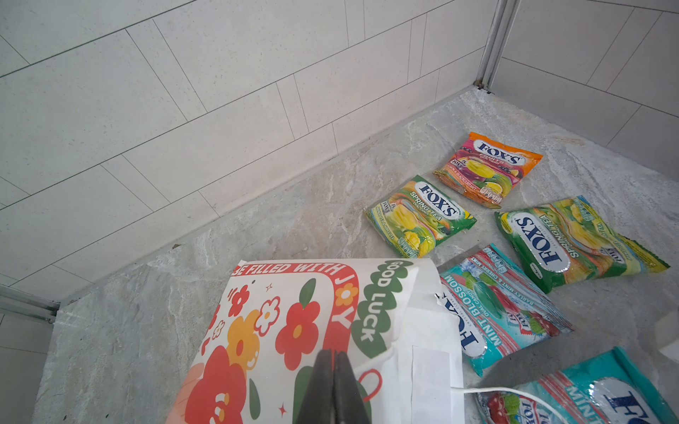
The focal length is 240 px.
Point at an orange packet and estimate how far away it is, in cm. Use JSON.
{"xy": [486, 166], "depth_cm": 44.2}
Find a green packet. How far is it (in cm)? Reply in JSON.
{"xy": [416, 218], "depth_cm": 41.0}
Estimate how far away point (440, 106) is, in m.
0.62
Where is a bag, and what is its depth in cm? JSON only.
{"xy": [564, 242], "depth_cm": 34.5}
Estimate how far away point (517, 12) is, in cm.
54.3
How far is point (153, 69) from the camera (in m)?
0.36
